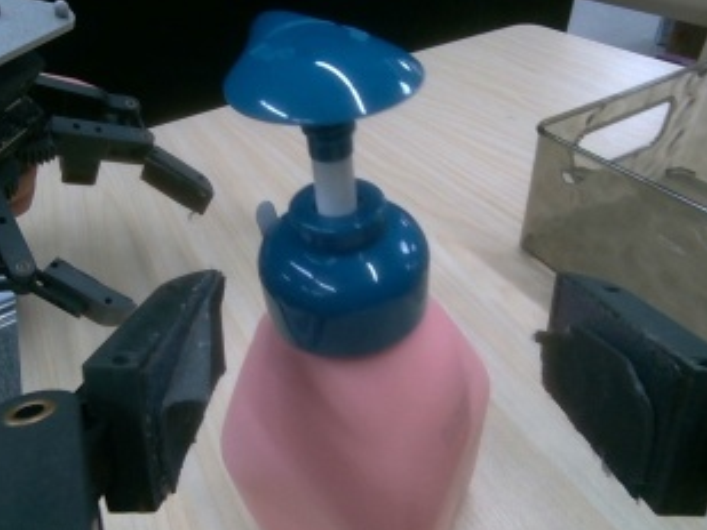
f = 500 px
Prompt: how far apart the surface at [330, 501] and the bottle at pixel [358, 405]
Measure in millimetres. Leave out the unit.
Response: 29

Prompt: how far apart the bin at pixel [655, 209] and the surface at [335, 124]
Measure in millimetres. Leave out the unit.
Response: 180

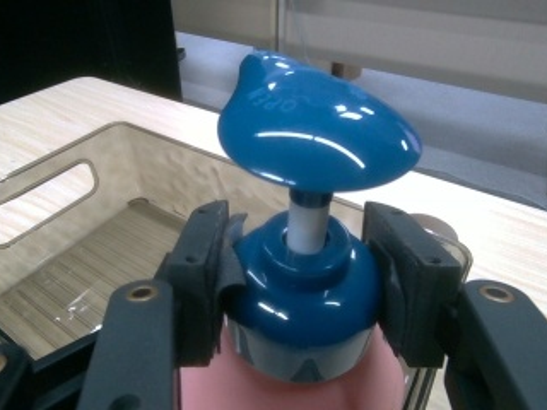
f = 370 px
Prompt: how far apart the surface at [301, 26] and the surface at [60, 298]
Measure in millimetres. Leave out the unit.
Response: 1516

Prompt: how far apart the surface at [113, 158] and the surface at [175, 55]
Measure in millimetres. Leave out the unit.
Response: 1219

